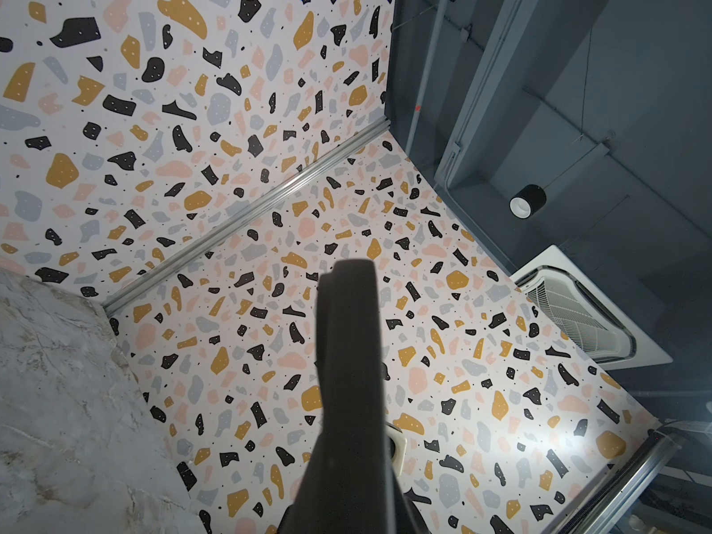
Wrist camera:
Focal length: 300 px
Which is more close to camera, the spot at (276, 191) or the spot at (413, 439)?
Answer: The spot at (413, 439).
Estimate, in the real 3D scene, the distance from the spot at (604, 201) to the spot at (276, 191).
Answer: 273.2cm.
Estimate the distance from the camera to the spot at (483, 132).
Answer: 275.5cm.
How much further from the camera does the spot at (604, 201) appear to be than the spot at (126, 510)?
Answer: 204.6cm.
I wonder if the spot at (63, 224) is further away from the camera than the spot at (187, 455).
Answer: Nope.
